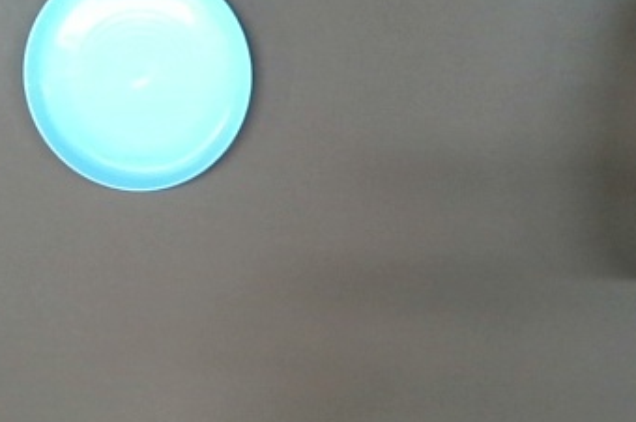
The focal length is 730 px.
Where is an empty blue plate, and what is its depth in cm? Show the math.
Position in the image: (141, 75)
Edge pixels: (23, 74), (253, 74)
Apparent size = 253 − 23 = 230 px
True size ≈ 18.7 cm
Depth = focal length × true size ÷ apparent size = 730 × 18.7 ÷ 230 = 59.4 cm
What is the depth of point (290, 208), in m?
0.62
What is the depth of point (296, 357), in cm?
64.6
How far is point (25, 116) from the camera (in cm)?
61.4
